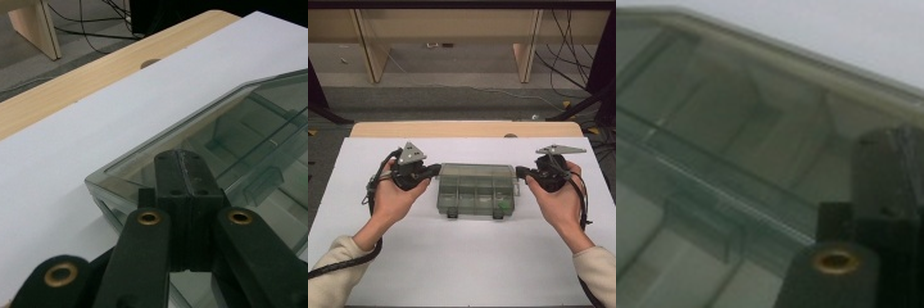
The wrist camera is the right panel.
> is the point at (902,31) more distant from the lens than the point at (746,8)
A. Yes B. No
B. No
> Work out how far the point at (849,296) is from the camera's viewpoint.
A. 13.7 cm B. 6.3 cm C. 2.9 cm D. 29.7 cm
B. 6.3 cm
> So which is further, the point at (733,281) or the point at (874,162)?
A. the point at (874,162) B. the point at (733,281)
B. the point at (733,281)
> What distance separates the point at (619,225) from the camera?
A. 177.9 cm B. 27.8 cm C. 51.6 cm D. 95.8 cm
B. 27.8 cm
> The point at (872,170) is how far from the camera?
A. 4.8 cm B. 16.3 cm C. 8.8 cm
C. 8.8 cm
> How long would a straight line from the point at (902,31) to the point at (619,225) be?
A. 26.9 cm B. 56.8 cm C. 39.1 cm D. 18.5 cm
D. 18.5 cm
